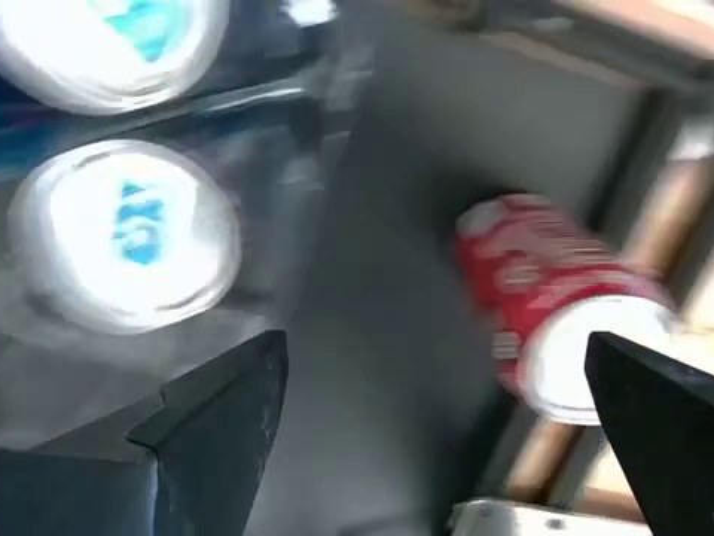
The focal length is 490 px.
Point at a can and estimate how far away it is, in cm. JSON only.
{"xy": [551, 283], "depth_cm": 16.7}
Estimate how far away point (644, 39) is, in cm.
22.7
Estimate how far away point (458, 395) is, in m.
0.325
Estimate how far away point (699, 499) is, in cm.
7.2
